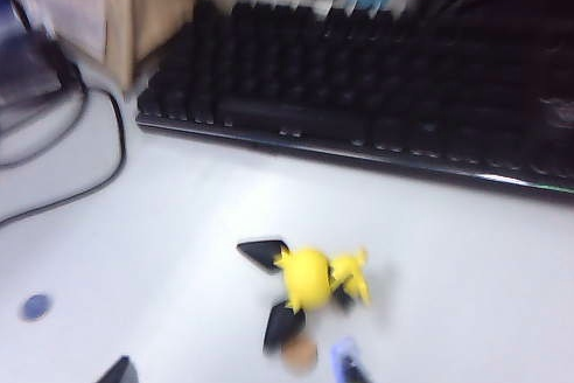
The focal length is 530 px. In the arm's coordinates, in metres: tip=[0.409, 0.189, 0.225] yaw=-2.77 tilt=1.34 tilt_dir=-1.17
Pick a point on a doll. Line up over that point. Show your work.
Doll: pixel (315, 273)
Spot straight below the gripper: below the picture
Gap right in the picture ~ -0.002 m
Gap up in the picture ~ 0.124 m
Picture right, in the arm's axes = (cos(yaw), sin(yaw)) = (cos(-2.77), sin(-2.77)) = (-0.932, -0.363)
Picture up, in the arm's axes = (-sin(yaw), cos(yaw)) = (0.363, -0.932)
Move = gap right * picture right + gap up * picture up = -0.002 * (-0.932, -0.363) + 0.124 * (0.363, -0.932) = (0.047, -0.115) m
Goal = tip + move = (0.409, 0.189) + (0.047, -0.115) = (0.456, 0.074) m
Distance to move = sqrt(0.047**2 + (-0.115)**2) = 0.124 m
Already lined up (within 0.02 m)? 0.124 >= 0.02, so no
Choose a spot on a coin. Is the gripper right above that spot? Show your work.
Coin: pixel (300, 354)
Spot straight below the gripper: below the picture
Gap right in the picture ~ -0.014 m
Gap up in the picture ~ 0.091 m
Picture right, in the arm's axes = (cos(yaw), sin(yaw)) = (cos(-2.77), sin(-2.77)) = (-0.932, -0.363)
Picture up, in the arm's axes = (-sin(yaw), cos(yaw)) = (0.363, -0.932)
Move = gap right * picture right + gap up * picture up = -0.014 * (-0.932, -0.363) + 0.091 * (0.363, -0.932) = (0.046, -0.080) m
Goal = tip + move = (0.409, 0.189) + (0.046, -0.080) = (0.455, 0.109) m
Distance to move = sqrt(0.046**2 + (-0.080)**2) = 0.092 m
Lined up (within 0.02 m)? 0.092 >= 0.02, so no
